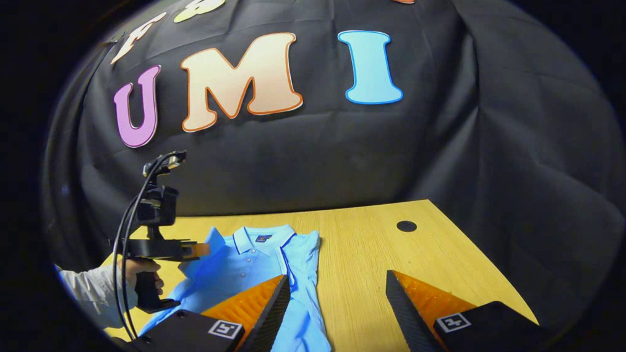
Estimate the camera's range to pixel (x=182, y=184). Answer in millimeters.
565
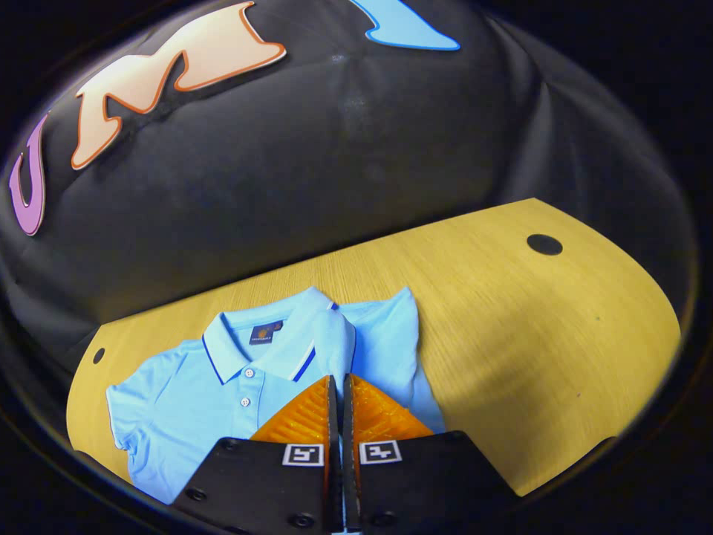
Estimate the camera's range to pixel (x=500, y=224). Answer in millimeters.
322
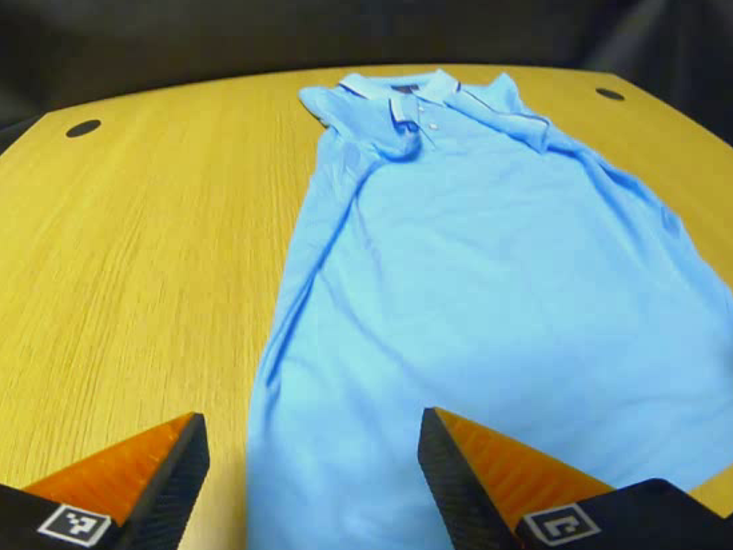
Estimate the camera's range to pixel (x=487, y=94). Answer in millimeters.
495
